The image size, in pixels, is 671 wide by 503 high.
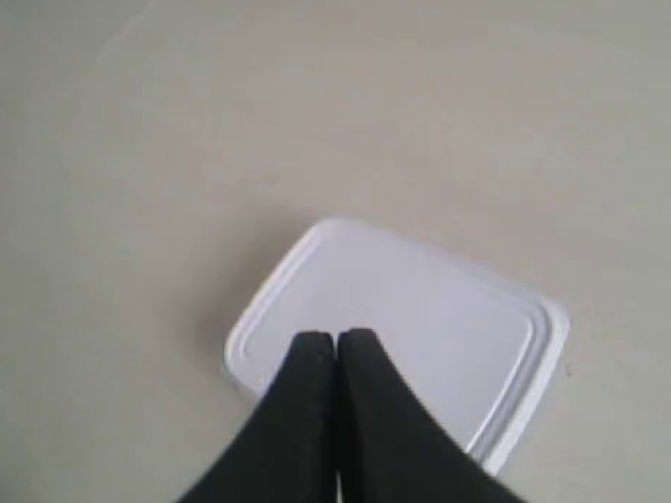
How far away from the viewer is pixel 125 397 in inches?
20.98

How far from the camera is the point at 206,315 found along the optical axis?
54.5cm

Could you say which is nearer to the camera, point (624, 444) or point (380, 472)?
point (380, 472)

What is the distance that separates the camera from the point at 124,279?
59.7 cm

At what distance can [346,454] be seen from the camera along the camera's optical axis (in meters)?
0.103

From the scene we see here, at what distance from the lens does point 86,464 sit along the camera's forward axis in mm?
515

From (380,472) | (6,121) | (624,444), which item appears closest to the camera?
(380,472)

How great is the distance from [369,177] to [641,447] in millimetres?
266

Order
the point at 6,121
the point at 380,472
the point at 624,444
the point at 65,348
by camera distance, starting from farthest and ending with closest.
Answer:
the point at 6,121 → the point at 65,348 → the point at 624,444 → the point at 380,472

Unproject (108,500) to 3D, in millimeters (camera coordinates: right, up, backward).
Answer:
(-152, -166, -495)

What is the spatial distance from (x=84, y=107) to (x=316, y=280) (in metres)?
0.422

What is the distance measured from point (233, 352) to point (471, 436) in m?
0.164

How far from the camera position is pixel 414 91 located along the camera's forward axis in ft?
1.924

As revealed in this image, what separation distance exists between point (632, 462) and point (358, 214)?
9.69 inches

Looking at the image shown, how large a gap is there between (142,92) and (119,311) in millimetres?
261

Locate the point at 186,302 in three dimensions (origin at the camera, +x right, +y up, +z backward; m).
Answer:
(-0.117, -0.040, -0.559)

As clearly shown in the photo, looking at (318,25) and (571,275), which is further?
(318,25)

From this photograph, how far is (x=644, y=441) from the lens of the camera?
0.393 meters

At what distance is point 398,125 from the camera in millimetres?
573

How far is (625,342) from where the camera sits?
1.391 feet

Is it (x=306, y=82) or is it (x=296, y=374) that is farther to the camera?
(x=306, y=82)

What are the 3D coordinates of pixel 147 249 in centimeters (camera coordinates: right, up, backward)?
(-16.1, 0.2, -60.5)

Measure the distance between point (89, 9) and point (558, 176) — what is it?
0.640 meters
